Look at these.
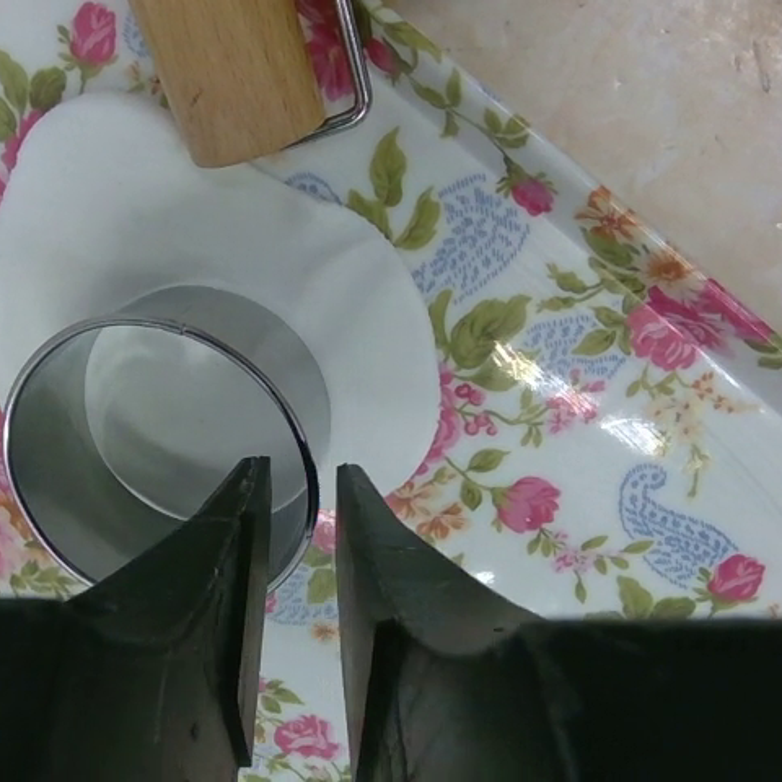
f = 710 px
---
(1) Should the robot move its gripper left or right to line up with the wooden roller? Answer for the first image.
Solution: left
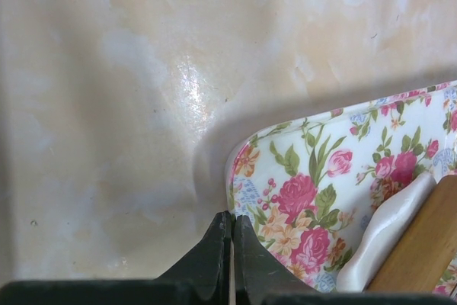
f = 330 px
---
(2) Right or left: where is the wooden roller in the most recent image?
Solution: right
